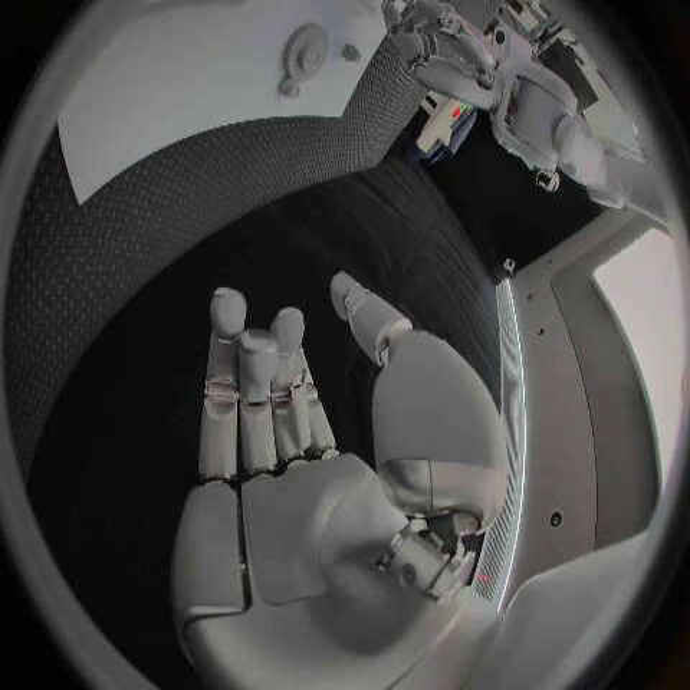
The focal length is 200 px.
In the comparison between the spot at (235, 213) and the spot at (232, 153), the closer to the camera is the spot at (232, 153).
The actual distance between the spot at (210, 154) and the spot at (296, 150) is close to 169 mm.
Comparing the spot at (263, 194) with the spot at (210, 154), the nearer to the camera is the spot at (210, 154).
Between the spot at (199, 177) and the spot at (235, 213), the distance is 107 mm.
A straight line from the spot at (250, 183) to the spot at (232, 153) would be 72 mm long.
